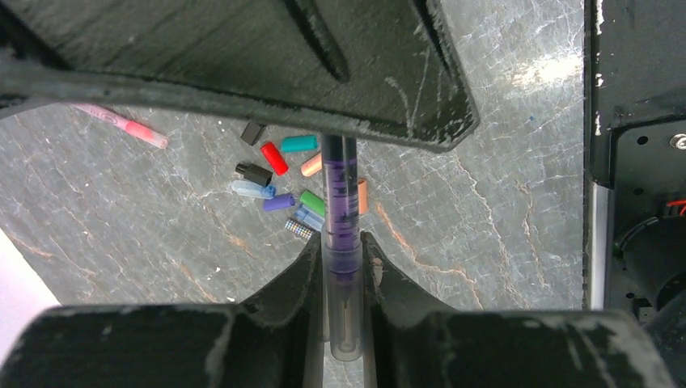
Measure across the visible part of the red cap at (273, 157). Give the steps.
Real span: about 3.2 cm
Edge pixels: (264, 144), (284, 173)
Apparent span = sqrt((284 - 264)^2 + (173 - 144)^2) = 35 px
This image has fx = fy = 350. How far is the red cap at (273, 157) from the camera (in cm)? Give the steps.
Distance from the camera = focal length * real span / apparent span = 350 * 3.2 / 35 = 32.0 cm
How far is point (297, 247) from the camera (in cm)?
36.9
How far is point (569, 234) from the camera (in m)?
0.292
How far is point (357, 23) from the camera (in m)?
0.062
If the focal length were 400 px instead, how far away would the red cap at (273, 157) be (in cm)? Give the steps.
Distance from the camera = focal length * real span / apparent span = 400 * 3.2 / 35 = 36.6 cm
